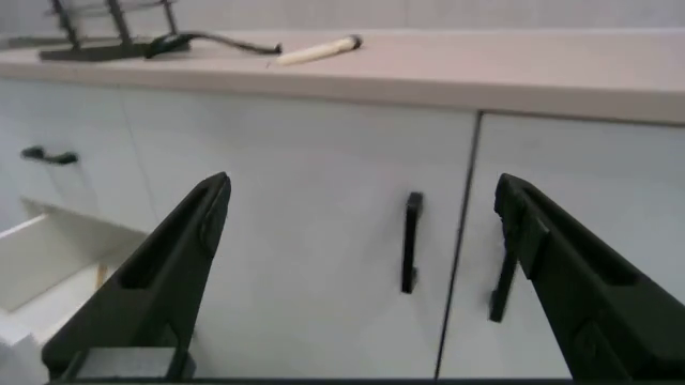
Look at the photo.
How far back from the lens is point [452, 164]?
approximately 28 centimetres

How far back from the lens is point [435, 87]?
approximately 25 centimetres

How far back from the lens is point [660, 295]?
approximately 7 centimetres

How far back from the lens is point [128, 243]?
approximately 79 centimetres

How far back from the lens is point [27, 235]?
approximately 64 centimetres

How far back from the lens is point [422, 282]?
approximately 35 centimetres

